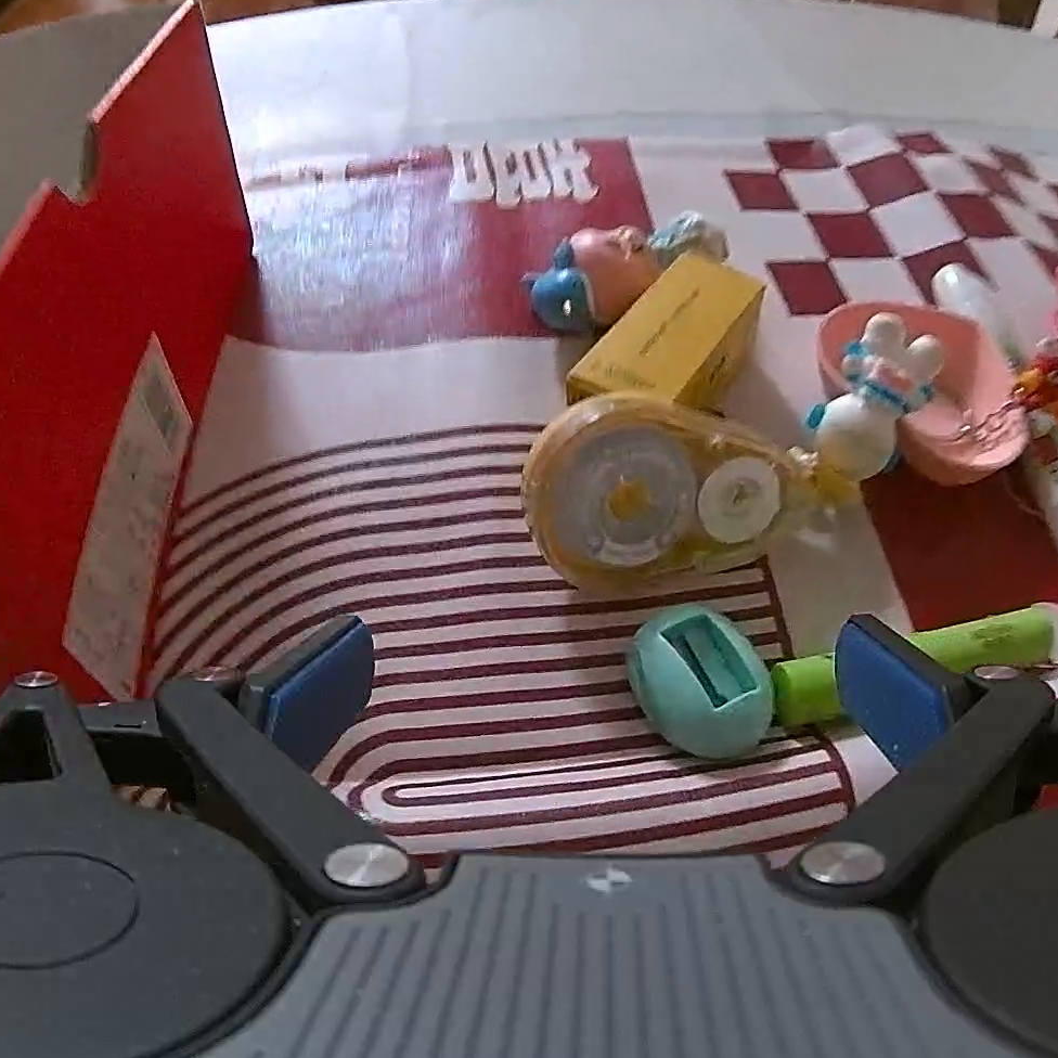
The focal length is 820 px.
Tell me which of the pink dish at x=972, y=387 and the teal egg-shaped sharpener is more distant from the lens. pink dish
Identify whichever of the yellow box at x=683, y=338 and the green marker at x=1021, y=636 lies farther from the camera. yellow box
Could you tell me the width of the teal egg-shaped sharpener? In metres, please. Number only. 0.029
